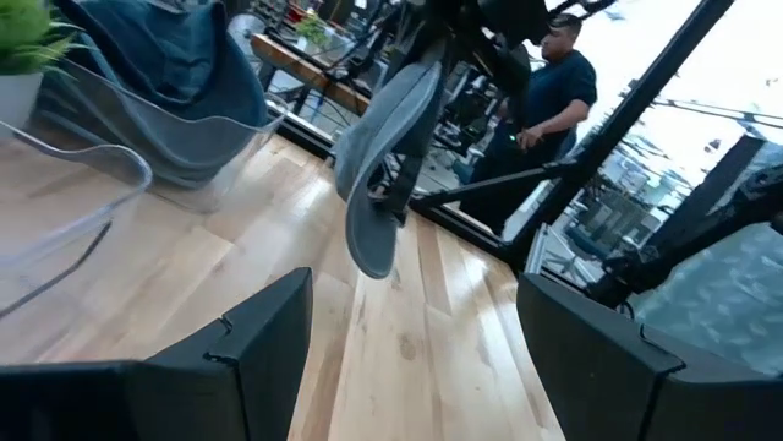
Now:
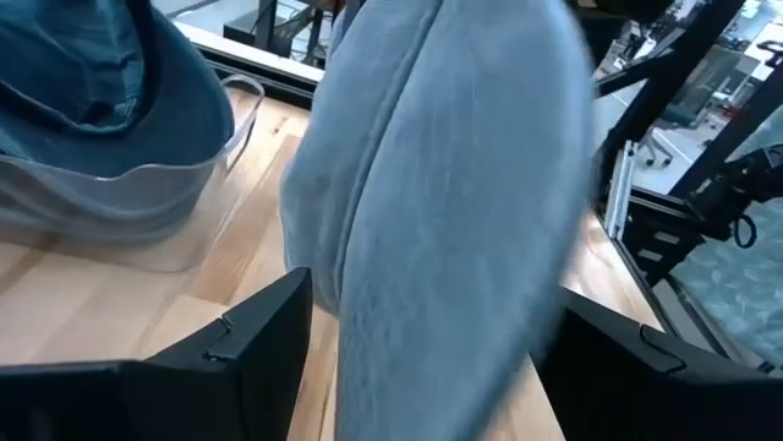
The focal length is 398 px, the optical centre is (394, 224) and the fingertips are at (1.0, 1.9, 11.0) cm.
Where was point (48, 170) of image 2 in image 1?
[135, 100]
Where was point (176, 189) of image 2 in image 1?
[218, 150]
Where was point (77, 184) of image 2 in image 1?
[152, 119]
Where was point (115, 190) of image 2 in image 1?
[177, 134]
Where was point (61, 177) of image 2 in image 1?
[143, 108]
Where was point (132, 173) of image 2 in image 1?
[205, 120]
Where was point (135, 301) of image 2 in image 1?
[166, 221]
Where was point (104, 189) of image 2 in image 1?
[170, 130]
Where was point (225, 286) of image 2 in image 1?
[231, 232]
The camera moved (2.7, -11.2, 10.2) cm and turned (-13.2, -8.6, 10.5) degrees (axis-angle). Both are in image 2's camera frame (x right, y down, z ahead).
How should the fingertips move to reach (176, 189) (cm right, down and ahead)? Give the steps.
Same point in image 1: (218, 150)
Lens distortion: small
Without the rotation = (218, 150) rotated by (13.2, 8.6, -10.5) degrees = (258, 86)
Parallax in y = 86 - 189 = -103 px
Pixels from centre = 86 - 224 = -138 px
Depth = (focal length * move down - pixels from centre * move ahead) / parallax = (398 * (-11.2) - (-138) * 10.2) / (-103) = (-4457.6 - (-1407.6)) / (-103) = -3050 / (-103) = 29.6 cm
Right of the camera ~ -16.4 cm
Down from the camera ~ -2.6 cm
Offset = (right, down, depth) - fingertips = (-16.4, -2.6, 29.6) - (1.0, 1.9, 11.0) = (-17.4, -4.5, 18.6) cm
Between the fingers? no
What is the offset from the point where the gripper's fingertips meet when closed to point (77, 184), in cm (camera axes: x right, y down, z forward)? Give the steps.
Same point in image 1: (152, 119)
Lens distortion: small
Without the rotation = (152, 119) rotated by (13.2, 8.6, -10.5) degrees = (190, 69)
Parallax in y = 69 - 184 = -115 px
Pixels from centre = 69 - 224 = -155 px
Depth = (focal length * move down - pixels from centre * move ahead) / parallax = (398 * (-11.2) - (-155) * 10.2) / (-115) = (-4457.6 - (-1581)) / (-115) = -2876.6 / (-115) = 25.0 cm
Right of the camera ~ -20.2 cm
Down from the camera ~ -2.6 cm
Offset = (right, down, depth) - fingertips = (-20.2, -2.6, 25.0) - (1.0, 1.9, 11.0) = (-21.2, -4.5, 14.0) cm
Between the fingers? no
